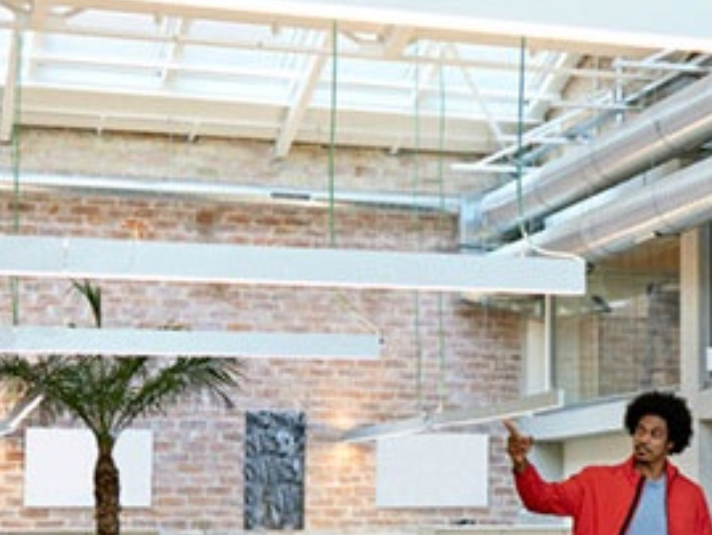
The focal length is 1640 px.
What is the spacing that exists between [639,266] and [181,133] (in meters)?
4.21

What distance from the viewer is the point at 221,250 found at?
6.52 metres

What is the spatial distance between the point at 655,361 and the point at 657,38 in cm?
1032

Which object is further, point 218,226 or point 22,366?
point 218,226

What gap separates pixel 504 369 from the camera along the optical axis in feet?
50.6

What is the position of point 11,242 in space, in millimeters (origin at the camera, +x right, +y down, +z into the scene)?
(-1307, -92, 6335)

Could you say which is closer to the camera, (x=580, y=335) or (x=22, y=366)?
(x=22, y=366)

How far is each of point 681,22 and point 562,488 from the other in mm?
2886

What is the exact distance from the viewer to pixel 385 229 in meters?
15.2

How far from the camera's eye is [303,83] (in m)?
13.5

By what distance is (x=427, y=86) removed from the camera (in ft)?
45.9

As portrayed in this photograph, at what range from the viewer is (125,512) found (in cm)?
1409

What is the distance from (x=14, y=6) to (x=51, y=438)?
4.11 metres

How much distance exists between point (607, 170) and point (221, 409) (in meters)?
4.38

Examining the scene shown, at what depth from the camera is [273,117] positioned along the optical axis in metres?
14.5

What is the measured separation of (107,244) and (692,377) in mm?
7306

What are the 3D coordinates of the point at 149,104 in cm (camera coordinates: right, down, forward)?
(-174, -137, 1413)

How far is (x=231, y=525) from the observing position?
14.3 metres

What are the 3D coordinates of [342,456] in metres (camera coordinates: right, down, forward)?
(-0.12, 1.69, 14.59)

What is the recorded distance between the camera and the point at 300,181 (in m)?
15.0

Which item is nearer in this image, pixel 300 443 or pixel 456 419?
pixel 456 419
